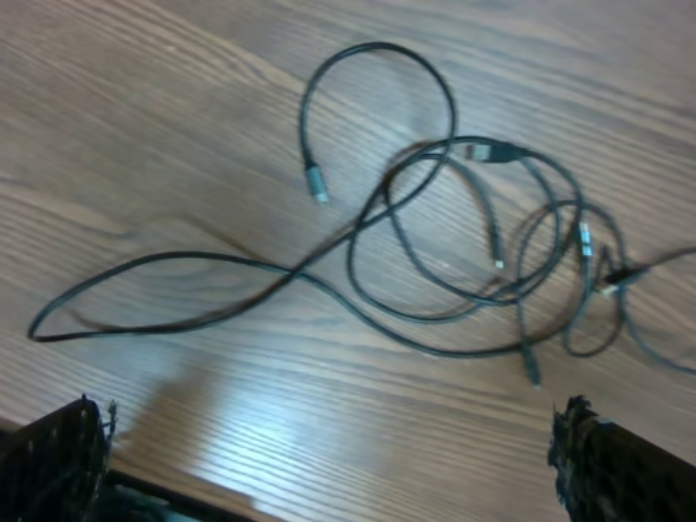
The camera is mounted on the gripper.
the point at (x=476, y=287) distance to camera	405 mm
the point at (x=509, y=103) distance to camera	379 mm
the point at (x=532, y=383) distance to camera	426 mm
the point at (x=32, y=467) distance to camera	72 mm
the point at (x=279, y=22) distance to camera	352 mm
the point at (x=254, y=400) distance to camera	406 mm
